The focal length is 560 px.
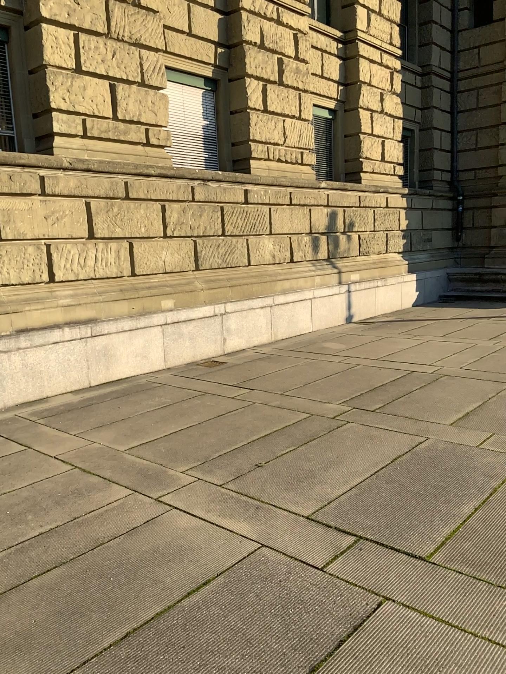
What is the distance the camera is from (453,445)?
431cm

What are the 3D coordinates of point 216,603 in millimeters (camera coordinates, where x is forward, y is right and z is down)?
(2547, -163, 1244)

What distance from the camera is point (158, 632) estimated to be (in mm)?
2379

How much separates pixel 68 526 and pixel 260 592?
1.35 m

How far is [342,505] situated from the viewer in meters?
3.44

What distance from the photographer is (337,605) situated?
8.15 feet

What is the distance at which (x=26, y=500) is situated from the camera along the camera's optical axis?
3.70 meters

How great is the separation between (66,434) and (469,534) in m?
3.44

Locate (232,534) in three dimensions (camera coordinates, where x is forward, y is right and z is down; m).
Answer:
(3.16, -0.11, 1.16)

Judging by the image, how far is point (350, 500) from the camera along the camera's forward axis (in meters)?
3.51

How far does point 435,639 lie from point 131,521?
6.12ft

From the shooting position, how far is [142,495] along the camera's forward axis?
12.3 feet

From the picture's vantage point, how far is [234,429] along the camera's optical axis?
4996 mm

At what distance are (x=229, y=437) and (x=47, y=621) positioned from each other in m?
2.45

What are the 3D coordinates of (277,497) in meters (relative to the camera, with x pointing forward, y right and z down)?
(3.60, 0.16, 1.08)

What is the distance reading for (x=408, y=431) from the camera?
4668 millimetres
